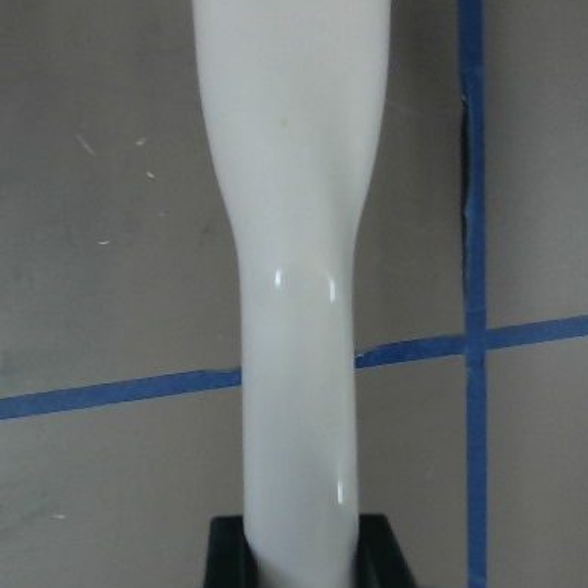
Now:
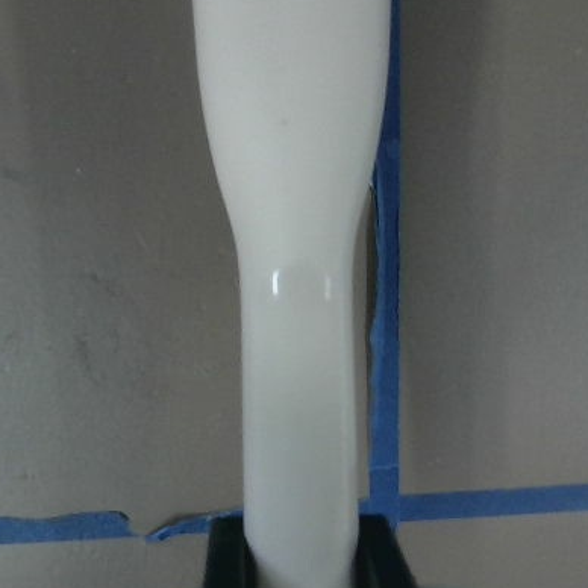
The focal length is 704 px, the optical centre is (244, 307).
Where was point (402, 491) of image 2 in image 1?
[488, 327]
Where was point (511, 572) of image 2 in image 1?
[567, 381]
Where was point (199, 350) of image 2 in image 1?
hidden
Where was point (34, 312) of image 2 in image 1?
[223, 212]
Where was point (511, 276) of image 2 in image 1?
[562, 160]
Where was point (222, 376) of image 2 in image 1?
[358, 250]
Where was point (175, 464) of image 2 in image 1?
hidden
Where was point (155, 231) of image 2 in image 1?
hidden
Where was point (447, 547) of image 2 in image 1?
[522, 366]
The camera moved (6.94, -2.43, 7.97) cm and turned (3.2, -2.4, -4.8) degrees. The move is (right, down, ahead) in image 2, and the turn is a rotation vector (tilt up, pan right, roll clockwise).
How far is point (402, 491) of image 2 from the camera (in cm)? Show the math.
Match in image 1: (488, 327)
Lens distortion: small
With the camera's turn undone = (488, 327) rotated by (-3.2, 2.4, 4.8) degrees = (518, 389)
Shift in x = 518 - 402 = 116 px
Pixels from centre = 518 - 244 = 274 px
Depth = (focal length * move right - pixels from centre * move ahead) / shift = (704 * 6.94 - 274 * 7.97) / 116 = (4885.76 - 2183.78) / 116 = 2701.98 / 116 = 23.3 cm
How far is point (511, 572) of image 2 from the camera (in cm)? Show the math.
Match in image 1: (567, 381)
Lens distortion: small
With the camera's turn undone = (567, 381) rotated by (-3.2, 2.4, 4.8) degrees = (597, 452)
Shift in y = 452 - 572 = -120 px
Pixels from centre = 452 - 307 = 145 px
Depth = (focal length * move down - pixels from centre * move ahead) / shift = (704 * (-2.43) - 145 * 7.97) / (-120) = (-1710.72 - 1155.65) / (-120) = -2866.37 / (-120) = 23.9 cm
